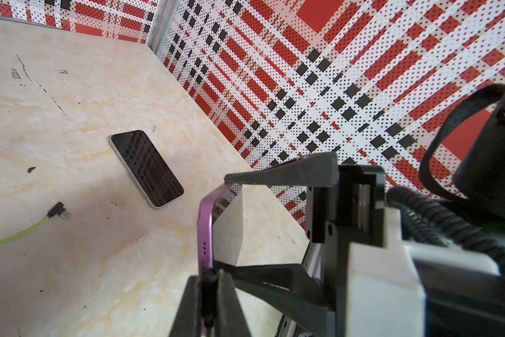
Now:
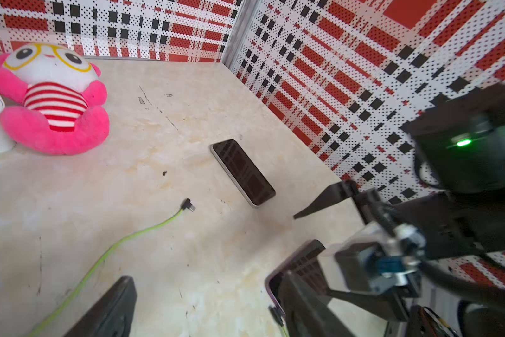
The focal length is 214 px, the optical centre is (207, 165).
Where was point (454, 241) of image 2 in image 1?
moved
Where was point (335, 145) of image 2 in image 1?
[256, 141]
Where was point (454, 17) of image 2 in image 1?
[350, 27]
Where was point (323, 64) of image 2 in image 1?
[245, 58]
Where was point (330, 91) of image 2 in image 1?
[252, 87]
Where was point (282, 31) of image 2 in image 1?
[208, 18]
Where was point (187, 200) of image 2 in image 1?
[59, 204]
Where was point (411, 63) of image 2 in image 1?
[317, 66]
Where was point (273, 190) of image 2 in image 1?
[181, 188]
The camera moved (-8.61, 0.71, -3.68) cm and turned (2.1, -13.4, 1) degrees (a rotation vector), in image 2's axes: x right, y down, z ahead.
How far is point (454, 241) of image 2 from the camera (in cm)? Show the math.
Same point in image 1: it moved, so can't triangulate
Estimated depth ≈ 19.2 cm
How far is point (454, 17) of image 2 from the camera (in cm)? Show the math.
Same point in image 1: (350, 27)
Lens distortion: small, but non-square pixels can throw off triangulation
Estimated depth ≈ 39.9 cm
